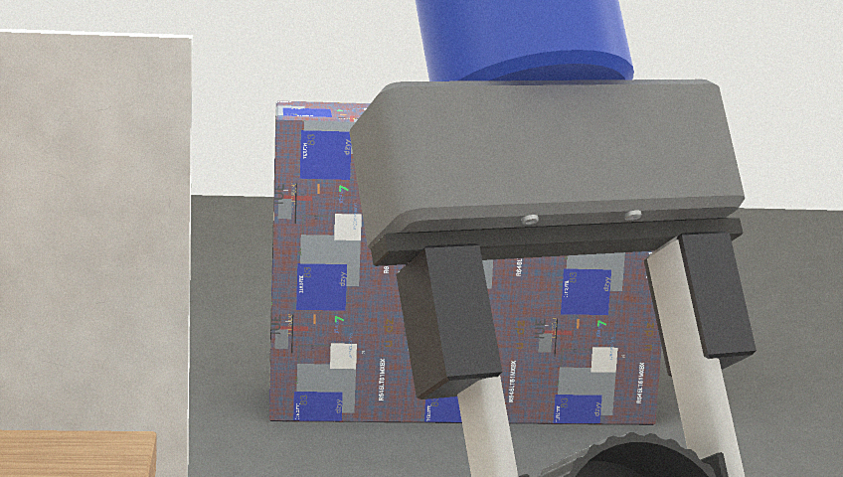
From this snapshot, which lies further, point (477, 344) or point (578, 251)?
point (578, 251)

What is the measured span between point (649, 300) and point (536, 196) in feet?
9.336

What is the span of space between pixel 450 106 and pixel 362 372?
2809 millimetres

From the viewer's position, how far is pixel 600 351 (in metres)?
3.282

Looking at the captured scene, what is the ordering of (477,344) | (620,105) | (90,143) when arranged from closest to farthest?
(477,344) → (620,105) → (90,143)

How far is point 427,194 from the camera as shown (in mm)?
445

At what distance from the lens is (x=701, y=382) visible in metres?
0.470

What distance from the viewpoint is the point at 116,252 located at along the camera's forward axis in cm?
128.2

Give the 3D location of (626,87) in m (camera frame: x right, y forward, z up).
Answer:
(0.062, 0.480, 0.045)

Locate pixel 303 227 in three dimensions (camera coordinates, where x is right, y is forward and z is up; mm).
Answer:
(-234, 3162, 23)

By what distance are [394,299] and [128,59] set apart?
6.540 feet

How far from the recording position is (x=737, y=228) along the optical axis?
49.3cm

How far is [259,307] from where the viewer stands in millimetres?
4056

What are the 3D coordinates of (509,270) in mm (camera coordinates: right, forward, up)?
(178, 3223, -65)

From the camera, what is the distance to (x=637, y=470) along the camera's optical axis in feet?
1.548

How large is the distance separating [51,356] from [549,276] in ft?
6.612

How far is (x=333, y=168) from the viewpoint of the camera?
313.9cm

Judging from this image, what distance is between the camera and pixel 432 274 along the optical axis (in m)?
0.445

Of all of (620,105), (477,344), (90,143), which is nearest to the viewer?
(477,344)

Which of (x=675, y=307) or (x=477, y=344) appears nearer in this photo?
(x=477, y=344)

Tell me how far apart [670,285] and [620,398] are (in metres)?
2.866

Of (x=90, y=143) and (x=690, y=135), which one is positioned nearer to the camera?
(x=690, y=135)

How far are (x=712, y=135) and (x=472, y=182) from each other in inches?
3.28
